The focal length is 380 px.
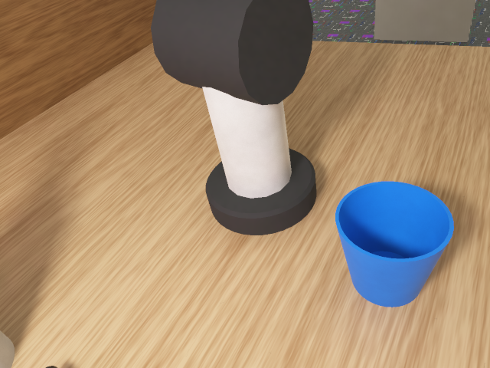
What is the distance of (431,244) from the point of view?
0.330 metres

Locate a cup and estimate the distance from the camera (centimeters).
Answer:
(392, 234), 36.9 centimeters

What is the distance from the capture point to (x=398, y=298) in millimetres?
327

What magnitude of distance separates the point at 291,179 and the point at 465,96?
1.073 feet

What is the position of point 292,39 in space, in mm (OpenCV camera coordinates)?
(40, -124, 330)

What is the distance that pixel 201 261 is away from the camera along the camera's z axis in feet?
1.371

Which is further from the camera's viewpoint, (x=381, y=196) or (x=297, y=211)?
(x=297, y=211)

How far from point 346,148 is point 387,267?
262mm

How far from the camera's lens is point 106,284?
416mm

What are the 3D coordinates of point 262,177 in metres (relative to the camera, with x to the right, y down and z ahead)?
(0.018, -0.007, 0.408)

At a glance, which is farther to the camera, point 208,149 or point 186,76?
point 208,149

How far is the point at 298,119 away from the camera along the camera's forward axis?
0.599 metres

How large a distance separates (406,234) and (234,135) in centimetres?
18.8

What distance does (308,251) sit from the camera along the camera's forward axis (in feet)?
1.320

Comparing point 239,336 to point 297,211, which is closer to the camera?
point 239,336

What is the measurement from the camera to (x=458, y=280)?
0.349 m

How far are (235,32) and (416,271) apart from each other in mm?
225

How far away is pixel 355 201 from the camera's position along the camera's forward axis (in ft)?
1.136
